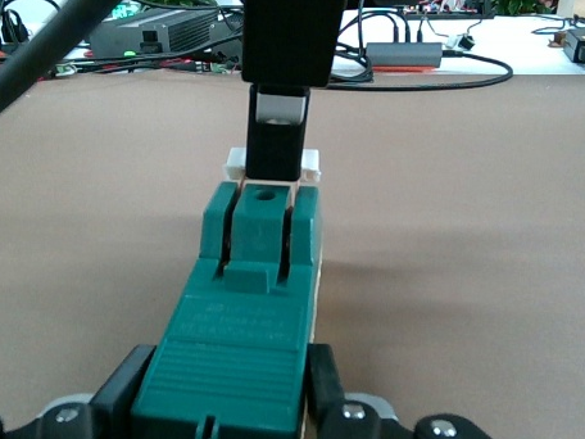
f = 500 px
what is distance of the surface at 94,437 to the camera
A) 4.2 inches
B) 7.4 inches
A
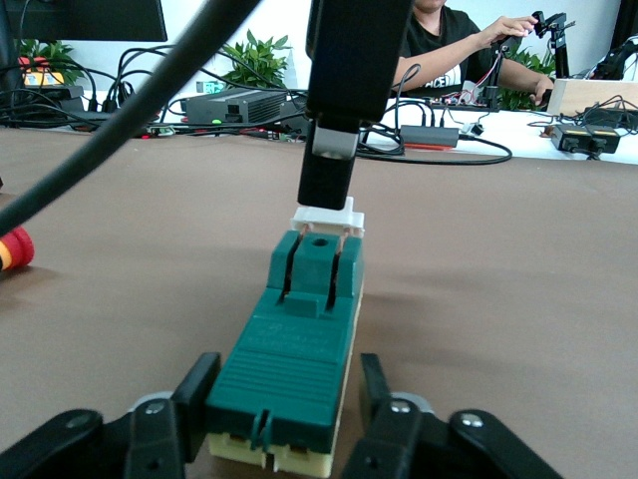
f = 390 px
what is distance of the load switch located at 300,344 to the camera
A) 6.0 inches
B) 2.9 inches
A
